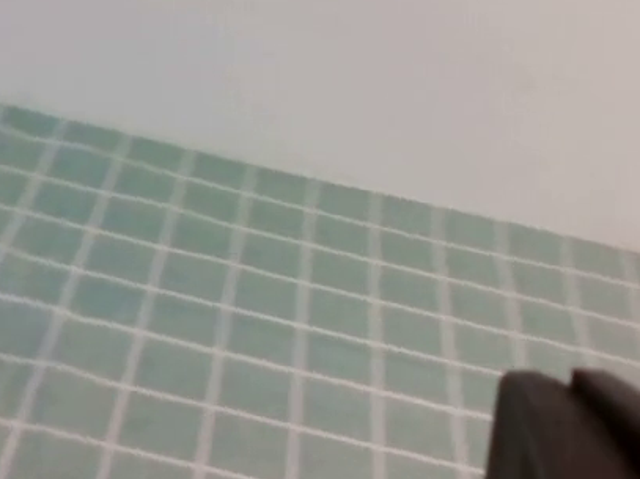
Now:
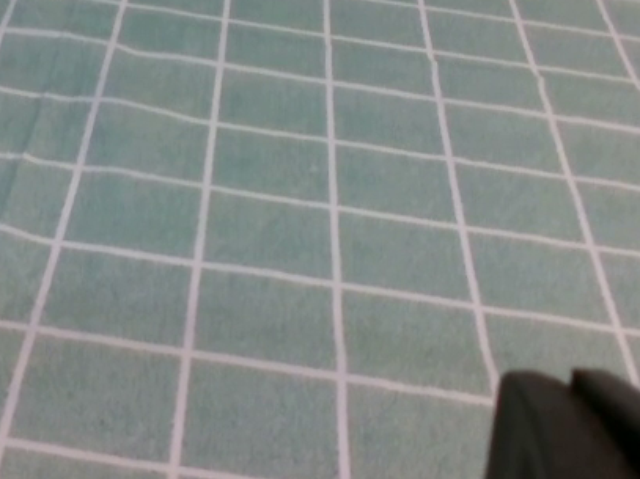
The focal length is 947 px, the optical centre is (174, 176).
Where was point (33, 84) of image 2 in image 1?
out of view
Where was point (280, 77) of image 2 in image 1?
[182, 348]
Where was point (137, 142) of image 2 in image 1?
[64, 404]
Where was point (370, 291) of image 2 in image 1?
out of view
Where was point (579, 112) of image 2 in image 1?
[404, 394]
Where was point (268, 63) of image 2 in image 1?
[174, 334]
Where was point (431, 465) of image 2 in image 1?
out of view
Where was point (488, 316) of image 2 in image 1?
out of view
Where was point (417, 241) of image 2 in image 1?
out of view
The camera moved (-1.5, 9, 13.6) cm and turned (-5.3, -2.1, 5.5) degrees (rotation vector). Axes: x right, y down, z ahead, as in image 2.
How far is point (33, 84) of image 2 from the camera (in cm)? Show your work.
Match in image 1: out of view, so can't triangulate
Depth by eye ≈ 38.5 cm
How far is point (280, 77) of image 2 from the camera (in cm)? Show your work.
Match in image 1: (182, 348)
Lens distortion: small
Corrected for the turn = (182, 348) rotated by (5.3, 2.1, -5.5) degrees = (229, 256)
Parallax in y = 256 - 77 = 179 px
Pixels from centre = 256 - 176 = 80 px
Depth = (focal length · move down - pixels from centre · move ahead) / parallax = (947 · 9 - 80 · 13.6) / 179 = (8523 - 1088) / 179 = 7435 / 179 = 41.5 cm
